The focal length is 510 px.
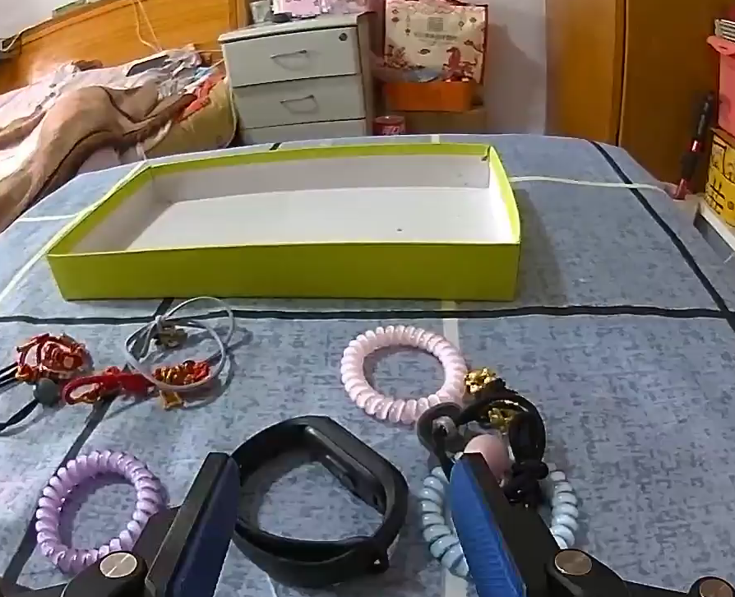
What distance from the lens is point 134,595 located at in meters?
0.064

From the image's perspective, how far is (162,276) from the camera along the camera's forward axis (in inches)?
10.26

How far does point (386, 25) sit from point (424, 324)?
1.544 metres

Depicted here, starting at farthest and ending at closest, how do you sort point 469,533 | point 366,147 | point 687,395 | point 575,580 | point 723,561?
point 366,147 → point 687,395 → point 723,561 → point 469,533 → point 575,580

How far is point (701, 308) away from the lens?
226 millimetres

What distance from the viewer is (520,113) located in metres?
1.738

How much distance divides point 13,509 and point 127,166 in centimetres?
43.8

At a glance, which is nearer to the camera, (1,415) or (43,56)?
(1,415)

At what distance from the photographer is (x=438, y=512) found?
0.154 meters

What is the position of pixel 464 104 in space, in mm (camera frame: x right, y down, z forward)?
(319, -636, 1556)

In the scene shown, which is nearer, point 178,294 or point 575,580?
point 575,580

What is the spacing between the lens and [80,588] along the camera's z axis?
0.200ft

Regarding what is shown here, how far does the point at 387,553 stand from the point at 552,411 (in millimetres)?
86

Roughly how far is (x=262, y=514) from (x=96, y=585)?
0.100 meters

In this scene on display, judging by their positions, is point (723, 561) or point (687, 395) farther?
point (687, 395)

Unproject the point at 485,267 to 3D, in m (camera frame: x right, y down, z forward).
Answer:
(0.056, -0.015, 0.235)

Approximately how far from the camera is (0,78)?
1712 millimetres

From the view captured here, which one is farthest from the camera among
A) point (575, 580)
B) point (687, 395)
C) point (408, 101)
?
point (408, 101)

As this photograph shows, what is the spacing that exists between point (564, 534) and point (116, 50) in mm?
2102

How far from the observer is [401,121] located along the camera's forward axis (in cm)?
155.2

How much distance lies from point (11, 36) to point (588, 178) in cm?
241.7

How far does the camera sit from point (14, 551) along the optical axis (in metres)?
0.137

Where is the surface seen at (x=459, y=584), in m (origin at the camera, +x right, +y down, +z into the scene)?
(0.028, 0.084, 0.132)
